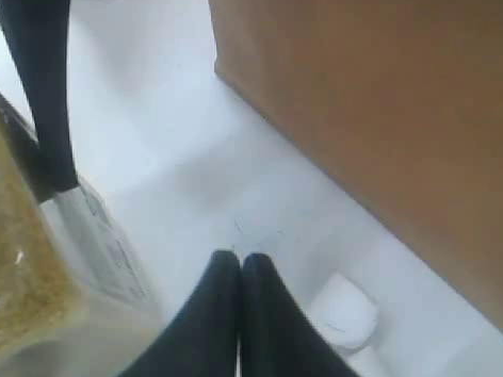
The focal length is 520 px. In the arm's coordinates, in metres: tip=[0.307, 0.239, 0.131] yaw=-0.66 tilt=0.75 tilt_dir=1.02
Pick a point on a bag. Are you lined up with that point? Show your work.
Bag: pixel (403, 79)
Spot straight below the gripper: (262, 328)
Offset right in the picture ≈ 0.045 m
Offset up in the picture ≈ 0.060 m
Picture right, in the arm's axes = (cos(yaw), sin(yaw)) = (cos(-0.66), sin(-0.66)) = (0.790, -0.613)
Picture up, in the arm's axes = (-sin(yaw), cos(yaw)) = (0.613, 0.790)
Move = offset right * picture right + offset up * picture up = 0.045 * (0.790, -0.613) + 0.060 * (0.613, 0.790) = (0.072, 0.020) m
Target = tip + move = (0.307, 0.239) + (0.072, 0.020) = (0.379, 0.259) m
Distance to move = sqrt(0.072^2 + 0.020^2) = 0.075 m
Lined up (within 0.02 m)? 0.075 >= 0.02, so no
